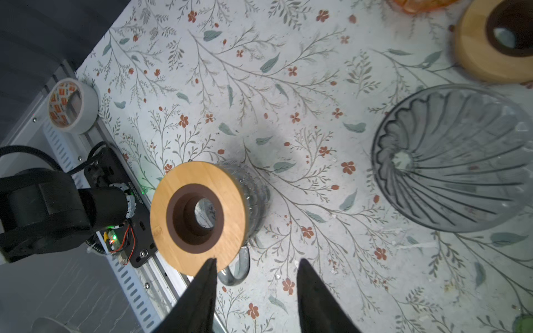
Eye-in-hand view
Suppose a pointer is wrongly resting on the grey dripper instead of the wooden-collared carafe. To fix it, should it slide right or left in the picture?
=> Left
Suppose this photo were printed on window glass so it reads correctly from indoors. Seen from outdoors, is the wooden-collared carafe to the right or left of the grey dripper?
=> Right
